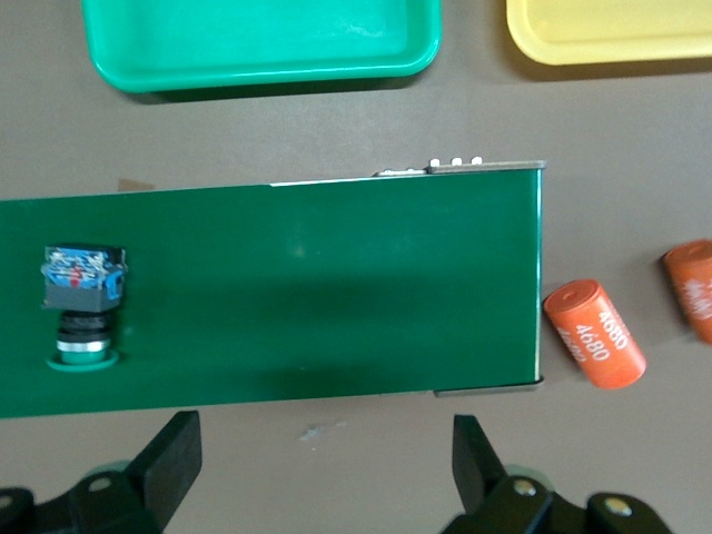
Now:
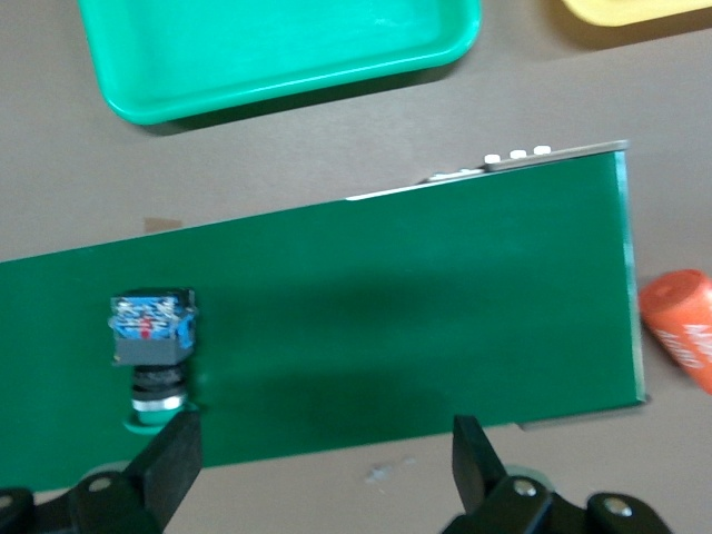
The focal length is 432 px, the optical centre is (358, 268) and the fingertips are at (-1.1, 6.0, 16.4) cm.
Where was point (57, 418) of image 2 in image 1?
out of view
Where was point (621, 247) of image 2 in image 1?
[534, 253]
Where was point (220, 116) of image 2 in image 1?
[202, 93]
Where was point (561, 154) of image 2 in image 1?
[490, 165]
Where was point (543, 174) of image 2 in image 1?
[474, 181]
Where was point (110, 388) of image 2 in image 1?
[36, 328]
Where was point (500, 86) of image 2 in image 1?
[453, 100]
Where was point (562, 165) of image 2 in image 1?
[490, 175]
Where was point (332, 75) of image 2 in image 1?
[307, 70]
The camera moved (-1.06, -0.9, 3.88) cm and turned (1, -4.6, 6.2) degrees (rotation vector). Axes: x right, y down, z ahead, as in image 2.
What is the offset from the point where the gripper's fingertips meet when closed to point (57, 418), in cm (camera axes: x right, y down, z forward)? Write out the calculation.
Same point in image 1: out of view, so can't triangulate
Estimated depth: about 26.9 cm
Right of the camera: about -19.0 cm
Down from the camera: about 9.5 cm
Offset = (right, down, depth) - fingertips = (-19.0, 9.5, 26.9) - (-1.1, 6.0, 16.4) = (-17.9, 3.5, 10.5) cm
Between the fingers? no
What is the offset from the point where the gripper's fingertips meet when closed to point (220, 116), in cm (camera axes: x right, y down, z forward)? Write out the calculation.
Same point in image 1: (202, 93)
Lens distortion: small
Without the rotation = (202, 93) rotated by (-1, 4.6, -6.2) degrees = (224, 122)
Shift in y = 122 - 116 = 6 px, too small to triangulate
Estimated depth: about 30.8 cm
Right of the camera: about -9.9 cm
Down from the camera: about -11.0 cm
Offset = (right, down, depth) - fingertips = (-9.9, -11.0, 30.8) - (-1.1, 6.0, 16.4) = (-8.8, -17.0, 14.4) cm
Between the fingers? no
